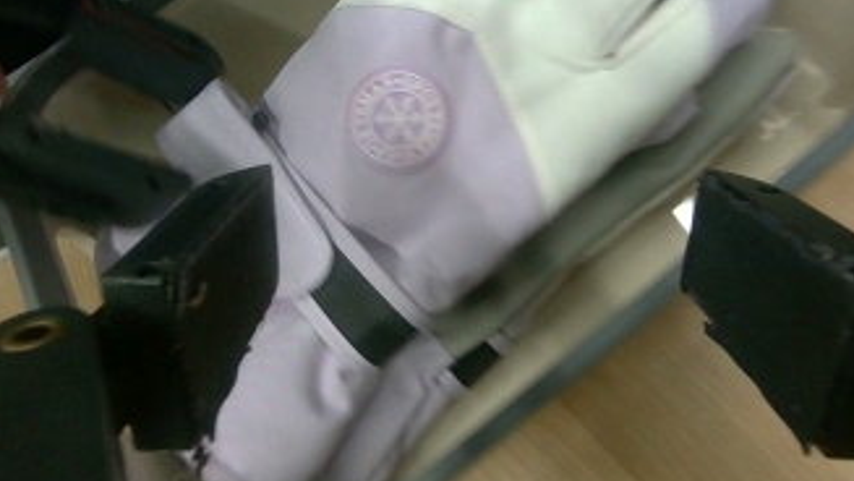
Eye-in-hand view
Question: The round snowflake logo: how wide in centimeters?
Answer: 2.7 cm.

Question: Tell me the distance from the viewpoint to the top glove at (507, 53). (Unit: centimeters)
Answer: 16.1 cm.

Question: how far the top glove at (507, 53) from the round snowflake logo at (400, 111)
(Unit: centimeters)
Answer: 3.4 cm.

